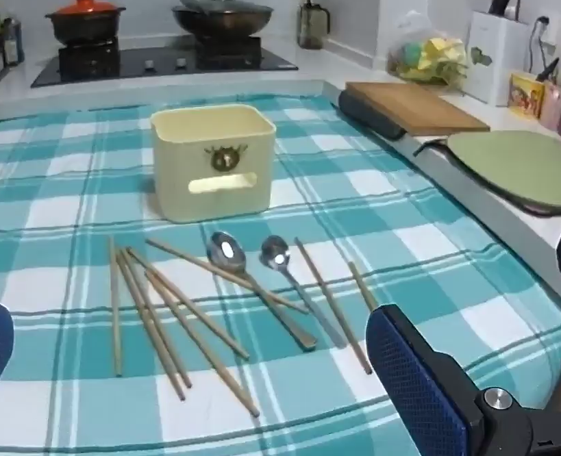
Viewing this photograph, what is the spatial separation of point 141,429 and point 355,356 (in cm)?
21.2

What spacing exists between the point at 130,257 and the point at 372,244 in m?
0.317

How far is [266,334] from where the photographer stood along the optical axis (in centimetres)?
42.0

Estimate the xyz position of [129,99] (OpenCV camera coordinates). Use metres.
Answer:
(-0.358, -0.309, 0.935)

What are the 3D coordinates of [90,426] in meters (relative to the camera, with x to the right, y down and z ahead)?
(-0.148, 0.171, 0.298)

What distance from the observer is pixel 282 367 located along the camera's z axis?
387 millimetres

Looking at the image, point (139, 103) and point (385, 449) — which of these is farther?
point (139, 103)

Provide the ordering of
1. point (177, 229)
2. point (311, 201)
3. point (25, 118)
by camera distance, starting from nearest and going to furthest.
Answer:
point (177, 229)
point (311, 201)
point (25, 118)

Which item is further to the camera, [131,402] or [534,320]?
[534,320]

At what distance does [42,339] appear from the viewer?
1.203 feet

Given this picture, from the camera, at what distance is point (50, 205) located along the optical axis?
22.38 inches

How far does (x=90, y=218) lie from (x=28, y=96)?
1.750 feet

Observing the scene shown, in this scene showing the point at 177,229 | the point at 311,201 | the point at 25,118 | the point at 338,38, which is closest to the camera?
the point at 177,229

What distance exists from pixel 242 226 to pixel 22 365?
339 millimetres

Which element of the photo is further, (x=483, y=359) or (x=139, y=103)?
(x=139, y=103)

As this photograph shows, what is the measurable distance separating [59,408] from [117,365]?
70mm

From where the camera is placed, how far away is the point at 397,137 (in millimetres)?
795

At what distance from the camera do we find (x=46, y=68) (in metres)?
1.057

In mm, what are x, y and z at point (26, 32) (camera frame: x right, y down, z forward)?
(-878, -695, 1182)

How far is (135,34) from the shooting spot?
134.6cm

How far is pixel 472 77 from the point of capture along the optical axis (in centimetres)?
106.7

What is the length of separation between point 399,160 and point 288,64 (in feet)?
1.802

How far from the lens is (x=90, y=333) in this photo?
386 millimetres
